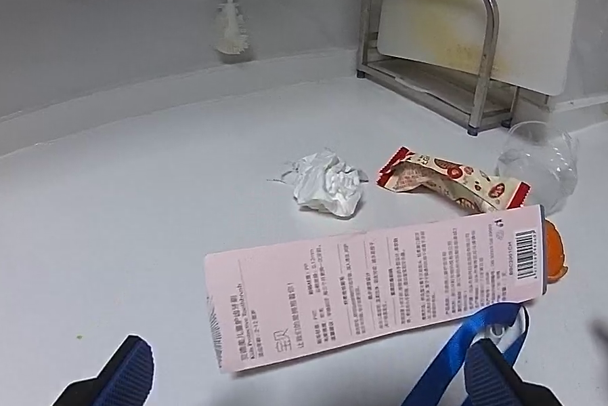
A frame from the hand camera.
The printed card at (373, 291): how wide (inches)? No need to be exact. 2
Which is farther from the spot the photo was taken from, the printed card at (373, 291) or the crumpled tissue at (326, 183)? crumpled tissue
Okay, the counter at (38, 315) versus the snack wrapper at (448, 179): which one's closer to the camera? counter
